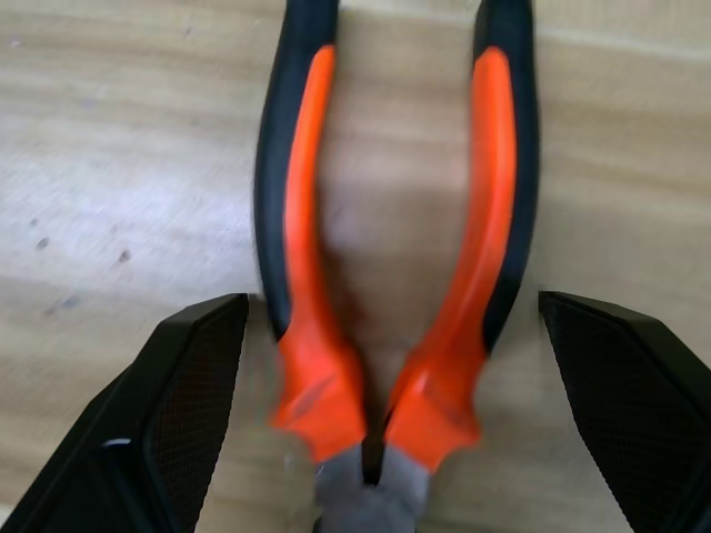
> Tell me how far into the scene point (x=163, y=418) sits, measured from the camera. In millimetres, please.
61 millimetres or so.
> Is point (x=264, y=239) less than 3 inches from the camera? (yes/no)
No
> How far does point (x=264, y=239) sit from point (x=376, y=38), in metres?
Around 0.055 metres.
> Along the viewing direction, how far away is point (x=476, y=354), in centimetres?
Its depth is about 9.0 centimetres.
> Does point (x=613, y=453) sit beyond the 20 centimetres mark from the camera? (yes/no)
No
